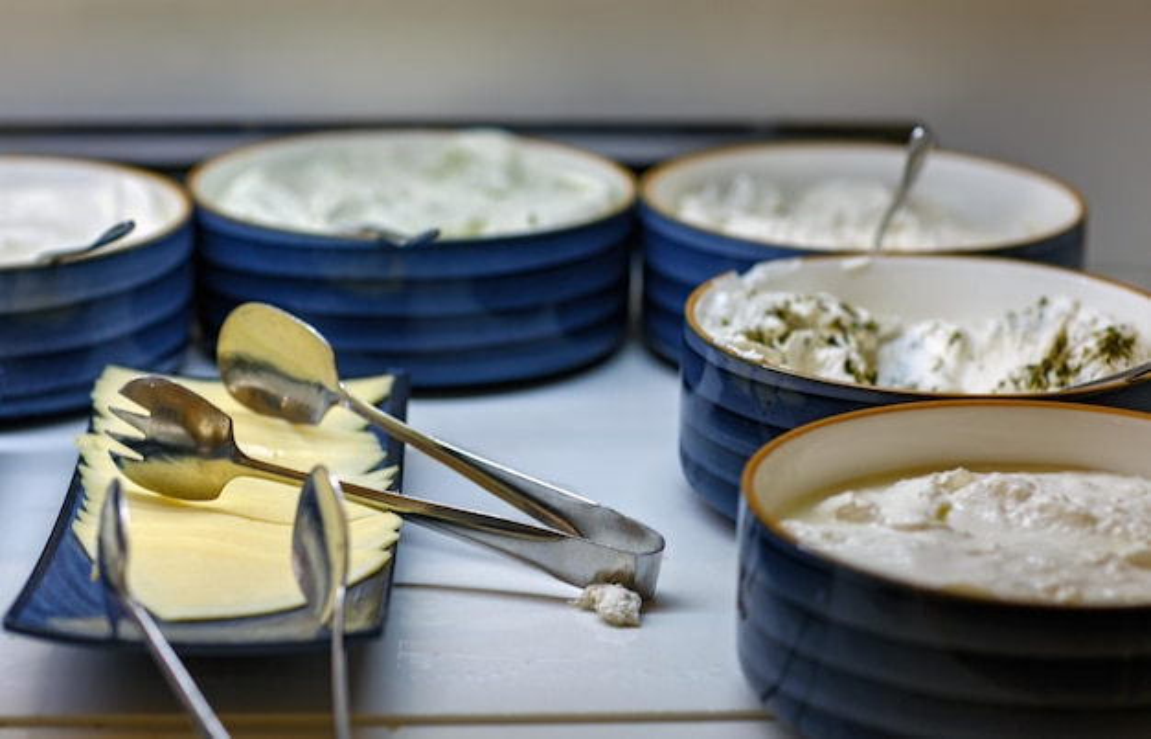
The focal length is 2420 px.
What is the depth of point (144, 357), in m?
1.215
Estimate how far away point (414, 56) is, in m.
1.415
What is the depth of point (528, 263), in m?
1.234
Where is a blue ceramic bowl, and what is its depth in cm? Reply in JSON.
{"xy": [433, 282], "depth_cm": 122.0}
